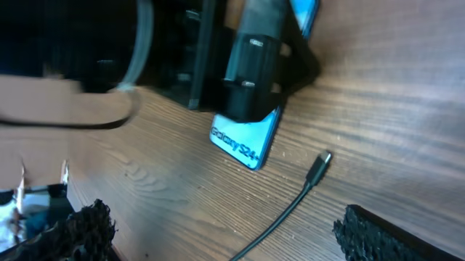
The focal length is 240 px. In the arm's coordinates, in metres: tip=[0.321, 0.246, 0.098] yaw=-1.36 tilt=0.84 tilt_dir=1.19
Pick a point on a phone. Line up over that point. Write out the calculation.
Phone: at (243, 138)
Where the gripper would land: (332, 177)
Offset right in the image ~ -0.082 m
Offset up in the image ~ 0.027 m
Image right, in the arm's axes = (cos(yaw), sin(yaw)) = (cos(-1.36), sin(-1.36)) = (0.209, -0.978)
Image up, in the arm's axes = (-sin(yaw), cos(yaw)) = (0.978, 0.209)
Move = offset right * image right + offset up * image up = -0.082 * (0.209, -0.978) + 0.027 * (0.978, 0.209) = (0.009, 0.086) m
Goal = tip + move = (0.321, 0.246) + (0.009, 0.086) = (0.330, 0.332) m
Length of the move = sqrt(0.009**2 + 0.086**2) = 0.086 m
Lined up to begin with (within 0.02 m)? 0.086 >= 0.02, so no
